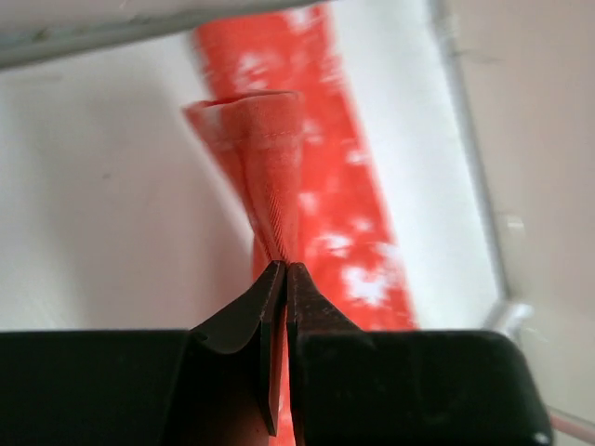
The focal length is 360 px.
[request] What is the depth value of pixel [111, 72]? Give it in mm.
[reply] 235 mm from the camera.
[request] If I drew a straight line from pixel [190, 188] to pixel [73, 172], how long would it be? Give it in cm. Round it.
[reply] That's roughly 7 cm.
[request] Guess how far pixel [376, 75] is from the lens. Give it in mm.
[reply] It's about 389 mm away.
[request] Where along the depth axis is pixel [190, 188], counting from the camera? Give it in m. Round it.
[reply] Estimated at 0.27 m.
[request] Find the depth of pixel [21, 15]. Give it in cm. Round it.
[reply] 21 cm, roughly.
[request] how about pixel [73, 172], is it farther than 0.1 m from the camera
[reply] yes
